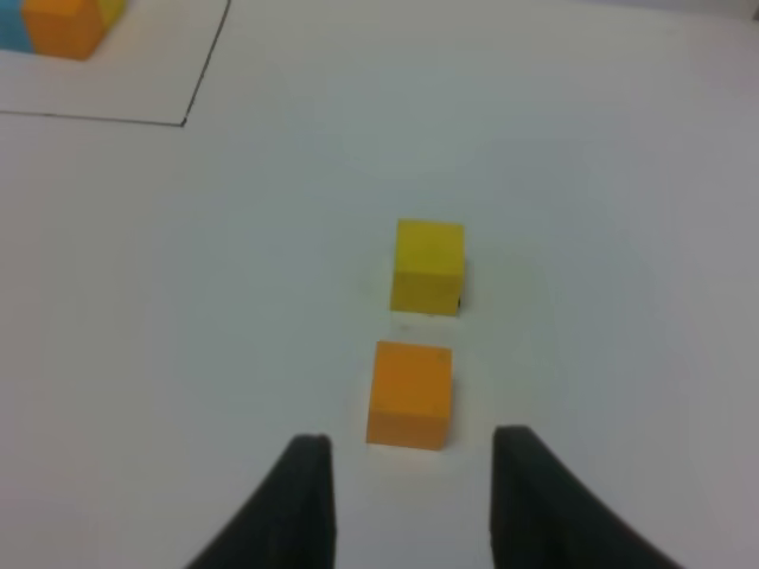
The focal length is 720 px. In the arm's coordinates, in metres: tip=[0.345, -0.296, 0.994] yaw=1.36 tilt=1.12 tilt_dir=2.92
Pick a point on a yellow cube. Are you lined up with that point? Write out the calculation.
Yellow cube: at (428, 266)
Where the gripper would land, going straight down: below the picture
Gap right in the picture: about 0.037 m
Gap up in the picture: about 0.216 m
Picture right, in the arm's axes = (cos(yaw), sin(yaw)) = (cos(1.36), sin(1.36)) = (0.209, 0.978)
Picture up, in the arm's axes = (-sin(yaw), cos(yaw)) = (-0.978, 0.209)
Move = gap right * picture right + gap up * picture up = 0.037 * (0.209, 0.978) + 0.216 * (-0.978, 0.209) = (-0.204, 0.081) m
Target = tip + move = (0.345, -0.296) + (-0.204, 0.081) = (0.141, -0.215) m
Distance to move = sqrt((-0.204)^2 + 0.081^2) = 0.219 m
Lined up (within 0.02 m)? 0.219 >= 0.02, so no
